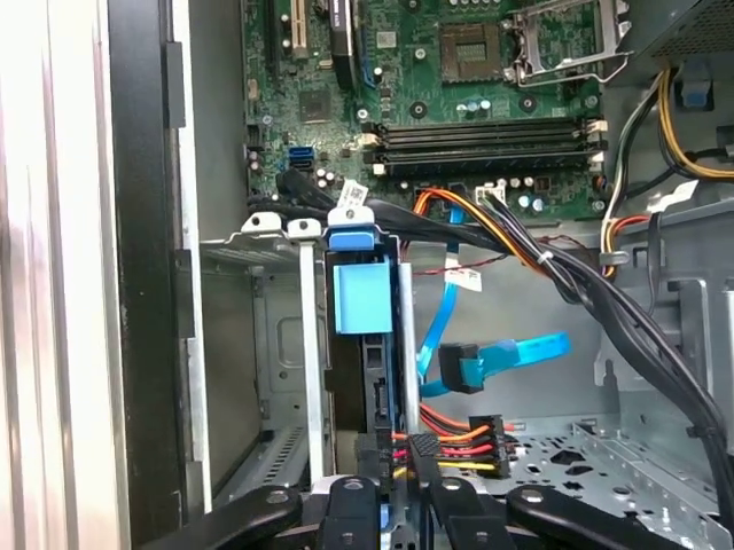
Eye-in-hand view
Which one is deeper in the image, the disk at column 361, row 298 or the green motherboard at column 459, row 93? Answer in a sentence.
Of the green motherboard at column 459, row 93 and the disk at column 361, row 298, the more remote from the camera is the green motherboard.
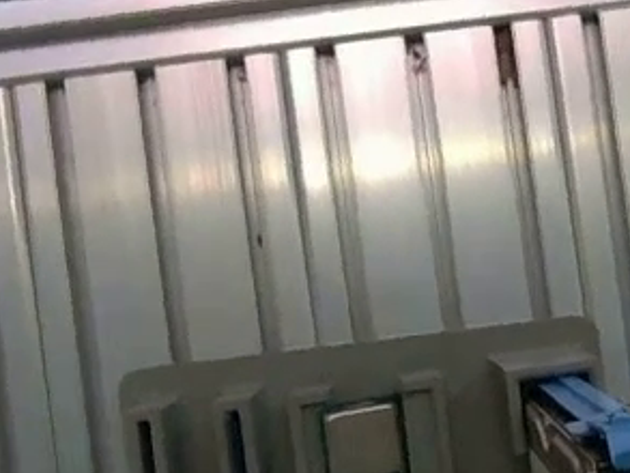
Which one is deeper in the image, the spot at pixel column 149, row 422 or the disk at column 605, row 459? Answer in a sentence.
Of the disk at column 605, row 459 and the spot at pixel column 149, row 422, the more remote from the camera is the spot at pixel column 149, row 422.
